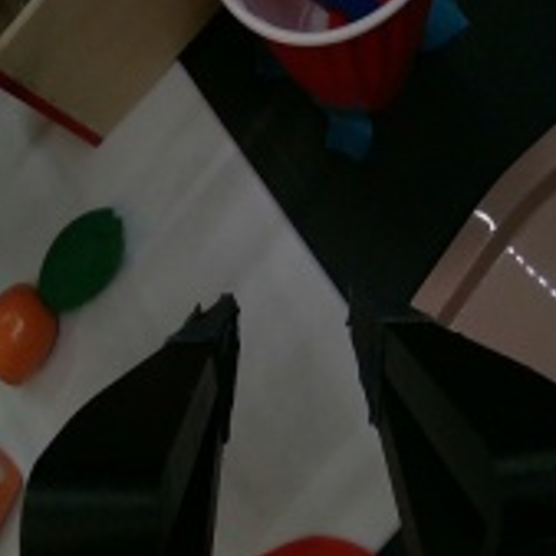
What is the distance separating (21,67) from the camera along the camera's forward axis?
0.238 m

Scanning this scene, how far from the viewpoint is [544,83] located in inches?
9.90

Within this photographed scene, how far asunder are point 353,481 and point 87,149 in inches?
8.48

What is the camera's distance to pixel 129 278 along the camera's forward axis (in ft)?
0.981

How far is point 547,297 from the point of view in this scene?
239 mm

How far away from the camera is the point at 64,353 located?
0.305m

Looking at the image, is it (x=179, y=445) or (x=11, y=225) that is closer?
(x=179, y=445)

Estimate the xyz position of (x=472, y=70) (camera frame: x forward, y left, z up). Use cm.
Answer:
(26.2, -9.9, 7.9)

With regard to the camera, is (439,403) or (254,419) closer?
(439,403)

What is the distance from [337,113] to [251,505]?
15.7cm

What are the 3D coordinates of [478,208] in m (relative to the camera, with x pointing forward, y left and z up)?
(0.242, -0.094, 0.024)

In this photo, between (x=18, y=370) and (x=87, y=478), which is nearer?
(x=87, y=478)

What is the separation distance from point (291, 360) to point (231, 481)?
5.6 cm

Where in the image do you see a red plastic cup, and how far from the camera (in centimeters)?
(353, 74), 21.0 centimeters

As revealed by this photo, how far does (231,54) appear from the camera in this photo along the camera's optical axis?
30.1 centimetres

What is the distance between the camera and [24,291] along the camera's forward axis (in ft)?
0.961

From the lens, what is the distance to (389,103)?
26.8cm

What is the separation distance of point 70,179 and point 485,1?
0.251 m
